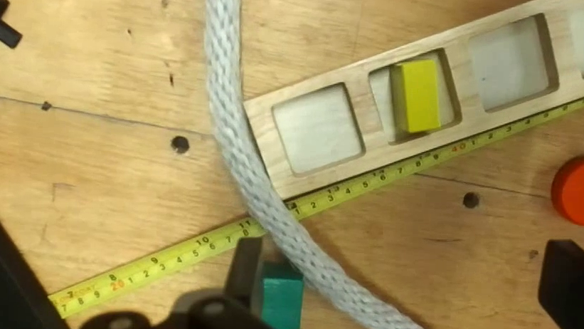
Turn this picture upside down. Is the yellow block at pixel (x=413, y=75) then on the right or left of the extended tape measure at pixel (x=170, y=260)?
Left.
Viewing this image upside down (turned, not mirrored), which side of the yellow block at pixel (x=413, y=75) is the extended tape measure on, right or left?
Right.
